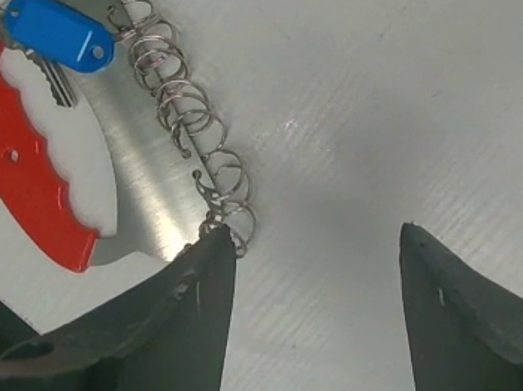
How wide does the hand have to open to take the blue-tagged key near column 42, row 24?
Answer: approximately 2.4 centimetres
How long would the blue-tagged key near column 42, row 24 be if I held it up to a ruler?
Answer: approximately 4.9 centimetres
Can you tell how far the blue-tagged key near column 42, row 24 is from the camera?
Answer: approximately 24.5 centimetres
